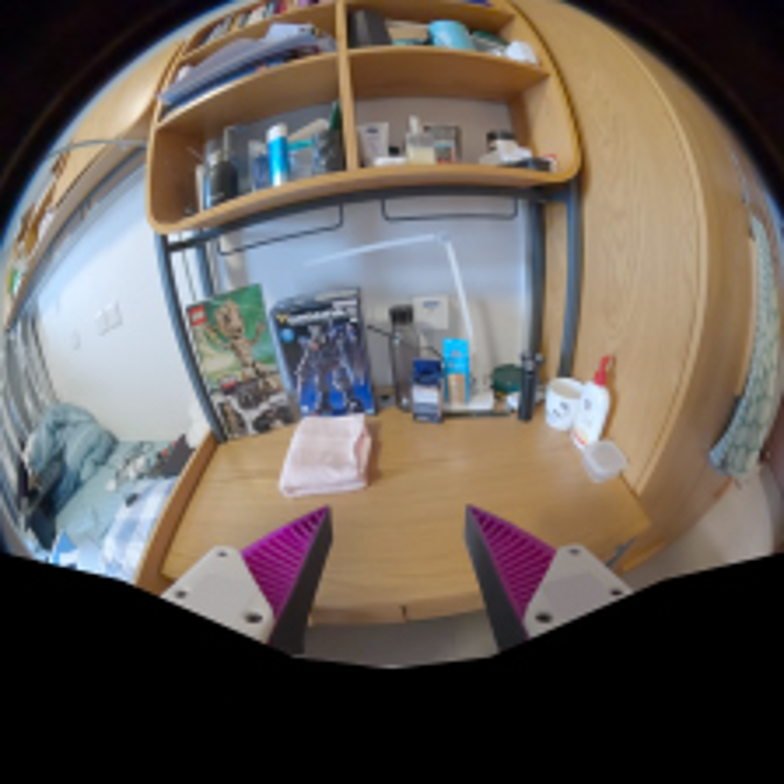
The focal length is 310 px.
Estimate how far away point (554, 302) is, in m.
0.696
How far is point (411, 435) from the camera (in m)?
0.689
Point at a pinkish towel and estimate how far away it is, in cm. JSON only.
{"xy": [323, 456], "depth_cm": 60.2}
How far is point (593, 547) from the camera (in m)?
0.369
